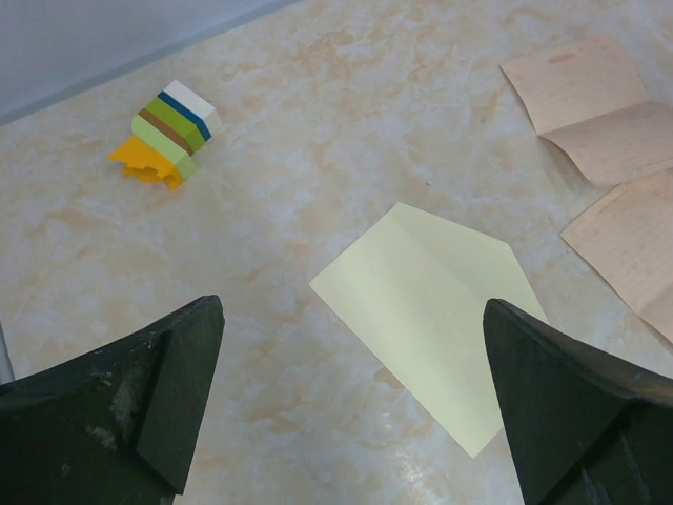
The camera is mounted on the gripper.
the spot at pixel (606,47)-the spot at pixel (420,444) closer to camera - the spot at pixel (420,444)
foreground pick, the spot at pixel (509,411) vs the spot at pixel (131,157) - the spot at pixel (509,411)
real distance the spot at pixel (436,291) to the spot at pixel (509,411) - 32.3 centimeters
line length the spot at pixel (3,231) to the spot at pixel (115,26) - 26.5 centimeters
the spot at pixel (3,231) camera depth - 49.5 centimeters
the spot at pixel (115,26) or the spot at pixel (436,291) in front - the spot at pixel (436,291)
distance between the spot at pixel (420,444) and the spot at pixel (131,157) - 40.3 centimeters
